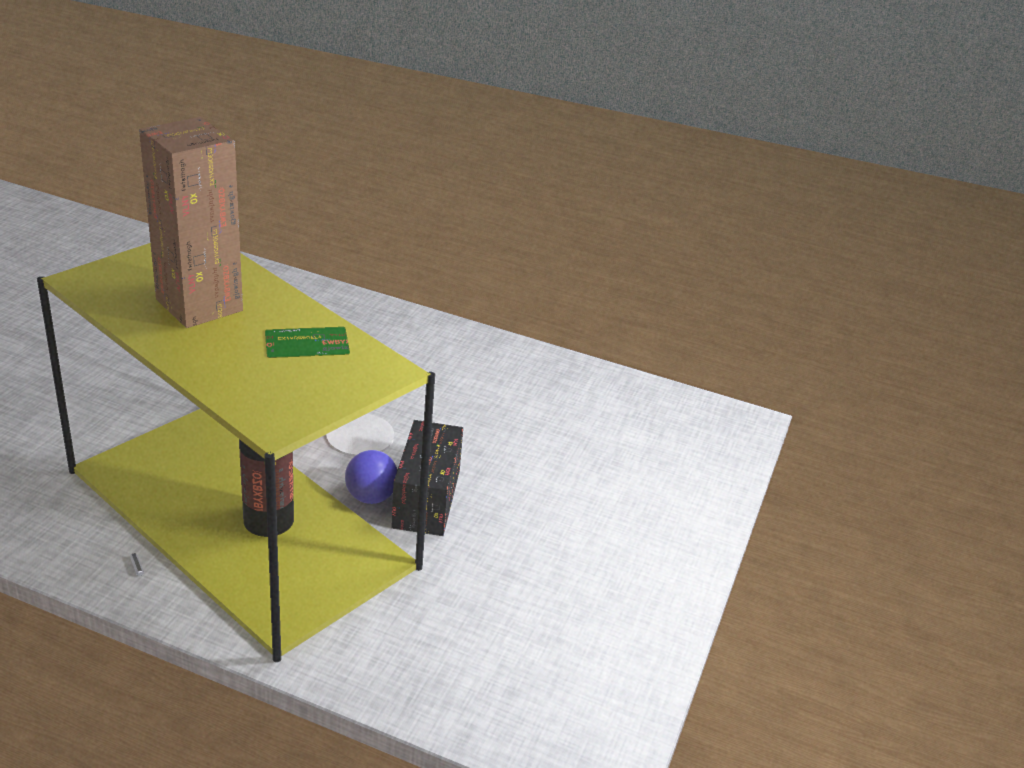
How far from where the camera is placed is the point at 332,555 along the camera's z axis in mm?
1331

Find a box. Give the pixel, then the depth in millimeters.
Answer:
(438,479), 1360 millimeters

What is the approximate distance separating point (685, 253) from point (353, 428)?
2.364m

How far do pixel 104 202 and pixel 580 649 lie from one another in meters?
2.881

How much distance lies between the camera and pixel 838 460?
287.1cm

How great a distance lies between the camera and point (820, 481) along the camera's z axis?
279.4cm

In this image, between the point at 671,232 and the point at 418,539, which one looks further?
the point at 671,232

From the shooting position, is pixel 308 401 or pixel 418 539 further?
pixel 418 539

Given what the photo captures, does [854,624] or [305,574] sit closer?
[305,574]

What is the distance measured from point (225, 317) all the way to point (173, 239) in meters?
0.112

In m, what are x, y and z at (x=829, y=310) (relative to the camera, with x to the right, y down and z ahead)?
(0.977, -0.226, 3.497)

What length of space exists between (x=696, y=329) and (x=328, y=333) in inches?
87.93

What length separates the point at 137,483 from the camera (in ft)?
4.601

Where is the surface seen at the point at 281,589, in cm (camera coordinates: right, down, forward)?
(-26.0, 23.1, 128.0)

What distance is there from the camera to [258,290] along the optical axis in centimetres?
128.6

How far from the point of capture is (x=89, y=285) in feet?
4.139

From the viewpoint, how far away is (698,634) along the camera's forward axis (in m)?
1.296

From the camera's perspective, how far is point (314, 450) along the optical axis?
59.12 inches

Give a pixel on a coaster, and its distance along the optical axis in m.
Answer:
[362, 436], 1.529 m
